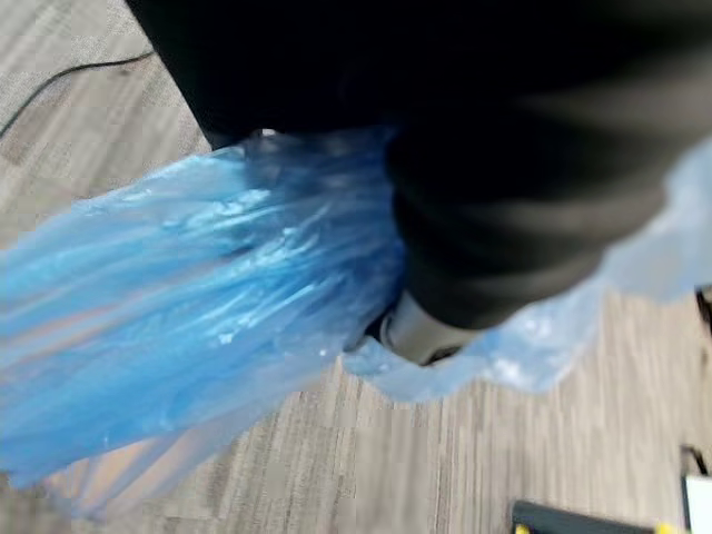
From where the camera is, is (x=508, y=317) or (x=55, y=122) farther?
(x=55, y=122)

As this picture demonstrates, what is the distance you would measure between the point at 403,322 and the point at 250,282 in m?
0.044

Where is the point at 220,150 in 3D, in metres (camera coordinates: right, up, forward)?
(-0.037, 0.036, 0.091)

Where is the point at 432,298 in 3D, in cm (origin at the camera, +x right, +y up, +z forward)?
(1.6, -0.3, 8.2)

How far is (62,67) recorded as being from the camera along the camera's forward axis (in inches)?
24.22

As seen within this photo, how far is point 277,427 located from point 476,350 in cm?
75.3

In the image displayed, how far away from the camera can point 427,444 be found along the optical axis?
3.648ft

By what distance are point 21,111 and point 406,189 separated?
80.6 centimetres

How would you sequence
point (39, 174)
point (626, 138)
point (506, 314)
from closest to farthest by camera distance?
point (626, 138) → point (506, 314) → point (39, 174)

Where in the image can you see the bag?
(190, 323)

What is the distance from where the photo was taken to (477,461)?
3.878 ft

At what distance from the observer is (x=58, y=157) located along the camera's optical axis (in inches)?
23.28

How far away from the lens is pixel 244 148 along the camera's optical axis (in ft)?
0.293

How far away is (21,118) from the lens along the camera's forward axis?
0.561 m

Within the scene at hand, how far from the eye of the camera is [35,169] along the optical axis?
1.854ft

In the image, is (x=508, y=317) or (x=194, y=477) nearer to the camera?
(x=508, y=317)

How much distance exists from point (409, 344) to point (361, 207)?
43mm

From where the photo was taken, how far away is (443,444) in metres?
1.132
